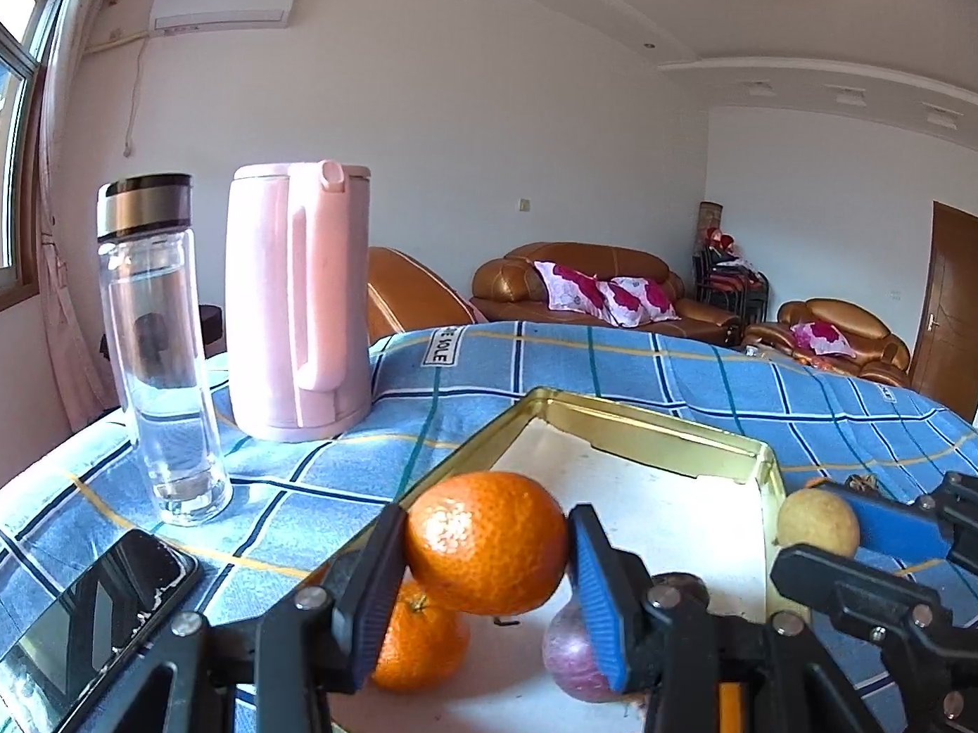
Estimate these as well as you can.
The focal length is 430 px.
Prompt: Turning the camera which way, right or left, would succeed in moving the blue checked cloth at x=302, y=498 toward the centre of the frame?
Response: left

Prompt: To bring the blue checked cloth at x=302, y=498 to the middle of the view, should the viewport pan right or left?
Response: left

